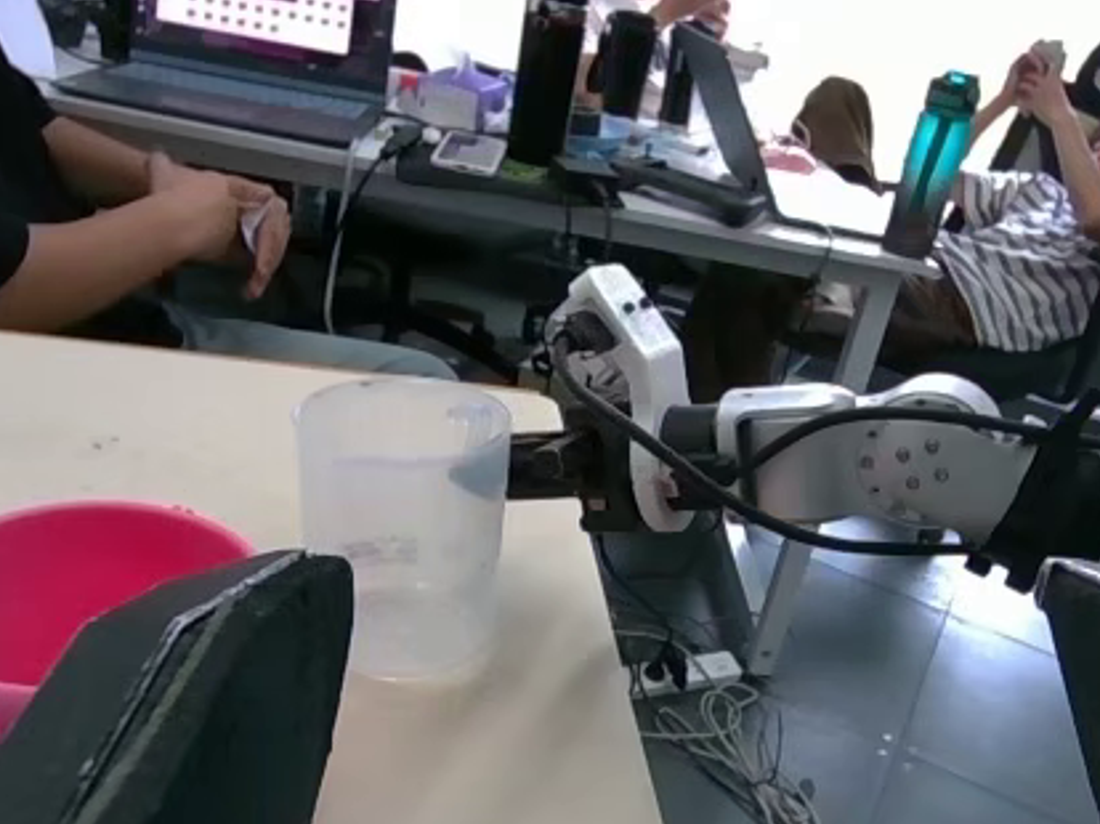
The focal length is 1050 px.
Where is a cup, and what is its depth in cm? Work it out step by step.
Pixel: (415, 516)
Edge pixels: (304, 528), (500, 528)
Apparent size = 500 − 304 = 196 px
True size ≈ 8.0 cm
Depth = focal length × true size / apparent size = 1050 × 8.0 / 196 = 42.9 cm
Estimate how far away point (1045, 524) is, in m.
0.43
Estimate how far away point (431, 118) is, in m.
1.33
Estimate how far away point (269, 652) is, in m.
0.08
